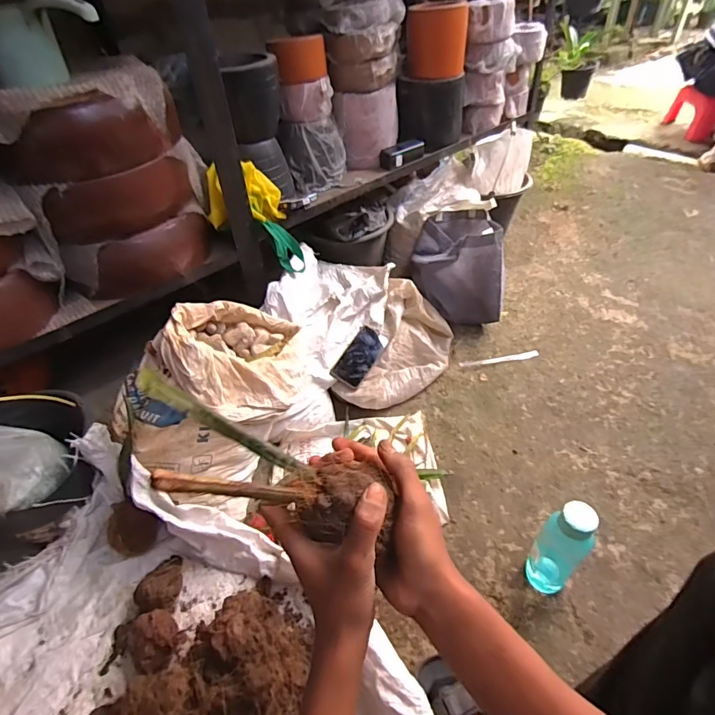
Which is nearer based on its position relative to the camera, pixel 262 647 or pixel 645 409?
pixel 262 647

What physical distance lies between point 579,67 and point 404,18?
3.643ft

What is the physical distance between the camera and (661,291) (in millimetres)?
1273

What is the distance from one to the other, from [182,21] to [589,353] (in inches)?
43.96

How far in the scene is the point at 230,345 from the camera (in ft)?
3.067

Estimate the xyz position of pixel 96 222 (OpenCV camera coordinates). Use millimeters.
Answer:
(-482, -249, 810)

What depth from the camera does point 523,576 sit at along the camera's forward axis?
75.1 cm

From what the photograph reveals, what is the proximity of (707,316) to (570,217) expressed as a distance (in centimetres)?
61.4

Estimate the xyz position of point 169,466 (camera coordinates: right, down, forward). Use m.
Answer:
(-0.328, 0.189, 0.765)

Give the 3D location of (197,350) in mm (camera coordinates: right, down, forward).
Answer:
(-277, -11, 759)

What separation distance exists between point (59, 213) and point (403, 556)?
0.809 m

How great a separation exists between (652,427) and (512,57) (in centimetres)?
112.2

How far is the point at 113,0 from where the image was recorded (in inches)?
40.20

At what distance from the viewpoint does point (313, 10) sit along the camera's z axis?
113.5cm

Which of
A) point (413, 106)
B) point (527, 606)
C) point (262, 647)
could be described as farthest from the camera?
point (413, 106)

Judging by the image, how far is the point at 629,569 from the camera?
29.75 inches

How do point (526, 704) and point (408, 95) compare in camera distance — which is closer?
point (526, 704)

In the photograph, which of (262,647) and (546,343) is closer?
(262,647)

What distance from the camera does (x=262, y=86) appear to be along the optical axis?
1006 millimetres

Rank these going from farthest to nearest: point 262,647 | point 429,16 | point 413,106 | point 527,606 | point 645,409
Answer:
point 413,106
point 429,16
point 645,409
point 527,606
point 262,647

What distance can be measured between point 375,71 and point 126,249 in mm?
764

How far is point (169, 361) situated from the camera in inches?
29.93

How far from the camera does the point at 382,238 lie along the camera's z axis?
4.357 ft
